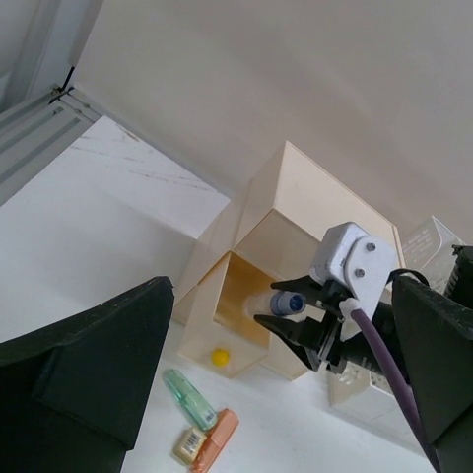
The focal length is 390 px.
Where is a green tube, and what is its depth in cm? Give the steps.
Pixel: (191, 401)
Edges: (167, 371), (212, 427)
Size in the image = √((212 − 167)² + (427 − 371)²) = 72 px
True size ≈ 8.6 cm
Depth = focal length × true size ÷ size in the image = 390 × 8.6 ÷ 72 = 46.6 cm
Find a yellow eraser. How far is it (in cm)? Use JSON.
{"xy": [189, 443], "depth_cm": 42.9}
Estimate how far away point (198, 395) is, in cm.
47.3
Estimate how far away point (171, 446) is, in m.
0.428
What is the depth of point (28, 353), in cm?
7.6
